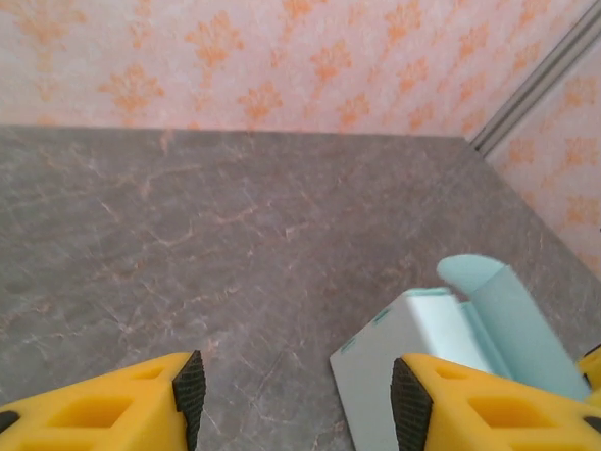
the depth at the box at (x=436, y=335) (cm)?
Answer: 23.4 cm from the camera.
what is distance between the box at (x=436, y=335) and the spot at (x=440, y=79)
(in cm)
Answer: Best guess: 45.9 cm.
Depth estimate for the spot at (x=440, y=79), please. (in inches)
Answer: Estimated at 22.8 in.
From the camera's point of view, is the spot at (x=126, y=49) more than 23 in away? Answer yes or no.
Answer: No.
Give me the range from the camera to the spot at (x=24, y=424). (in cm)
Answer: Roughly 6.0 cm.
